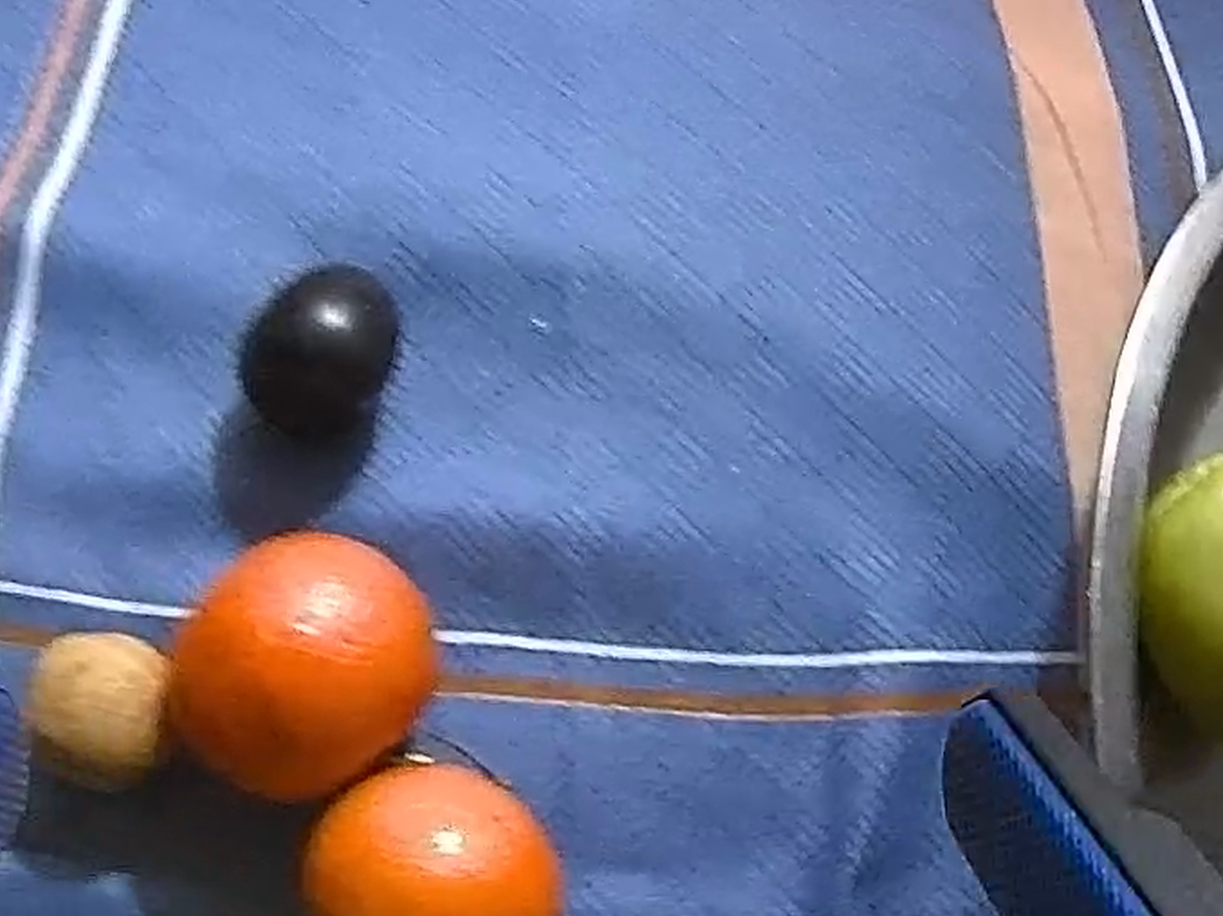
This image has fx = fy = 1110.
Bucketing x into two bins where bin 0 is the right half, which does the small black round fruit @ (311, 365) fall in, column 1 or column 0?

Column 1

If only the left half of the picture were kept, would the small black round fruit @ (311, 365) be cropped out?

No

